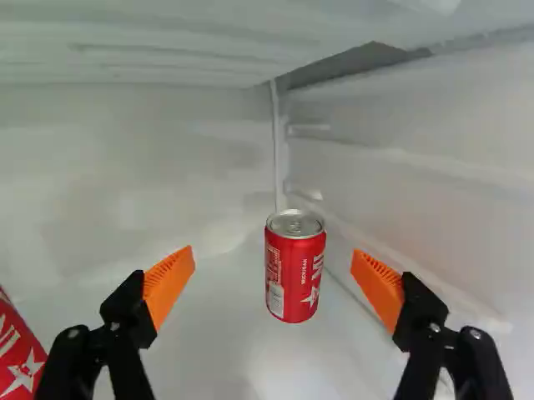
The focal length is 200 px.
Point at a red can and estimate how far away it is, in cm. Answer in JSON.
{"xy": [295, 235], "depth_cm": 16.7}
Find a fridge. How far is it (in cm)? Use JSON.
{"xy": [165, 124], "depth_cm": 24.7}
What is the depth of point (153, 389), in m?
0.165
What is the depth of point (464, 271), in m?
0.130
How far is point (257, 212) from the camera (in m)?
0.335
